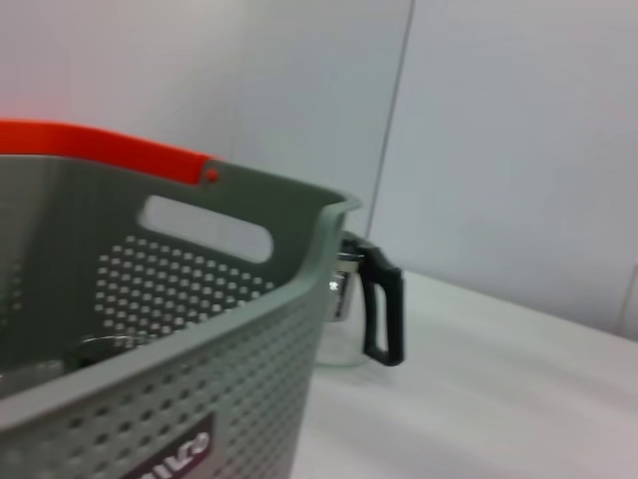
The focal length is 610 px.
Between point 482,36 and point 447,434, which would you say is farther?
point 482,36

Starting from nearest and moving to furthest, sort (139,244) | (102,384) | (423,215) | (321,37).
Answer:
(102,384) → (139,244) → (321,37) → (423,215)

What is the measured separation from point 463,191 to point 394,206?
0.113 m

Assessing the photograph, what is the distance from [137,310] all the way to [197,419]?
0.236 metres

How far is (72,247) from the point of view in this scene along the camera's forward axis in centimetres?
45.9

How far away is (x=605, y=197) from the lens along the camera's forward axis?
843 millimetres

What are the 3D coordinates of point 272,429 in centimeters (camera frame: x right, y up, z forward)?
(-2.1, -9.9, 32.3)

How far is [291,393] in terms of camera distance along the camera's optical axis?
0.337 m

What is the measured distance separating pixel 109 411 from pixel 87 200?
0.293 metres

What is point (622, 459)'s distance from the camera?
512 mm

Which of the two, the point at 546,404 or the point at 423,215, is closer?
the point at 546,404

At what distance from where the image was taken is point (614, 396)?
25.09 inches

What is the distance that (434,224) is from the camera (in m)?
0.958

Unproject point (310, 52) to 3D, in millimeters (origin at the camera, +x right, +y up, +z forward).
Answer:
(-3, 247, 788)

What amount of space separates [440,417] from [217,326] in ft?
1.152

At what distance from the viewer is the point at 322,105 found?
843 mm

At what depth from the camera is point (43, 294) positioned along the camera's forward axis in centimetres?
45.9

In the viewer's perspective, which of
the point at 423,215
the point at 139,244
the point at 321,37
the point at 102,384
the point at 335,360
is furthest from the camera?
the point at 423,215

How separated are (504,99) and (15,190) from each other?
2.246 ft

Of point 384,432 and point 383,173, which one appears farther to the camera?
point 383,173

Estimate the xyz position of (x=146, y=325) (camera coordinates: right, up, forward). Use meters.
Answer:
(-0.125, -0.062, 0.460)

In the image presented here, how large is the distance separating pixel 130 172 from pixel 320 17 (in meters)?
0.438

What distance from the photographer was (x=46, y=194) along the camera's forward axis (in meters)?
0.444
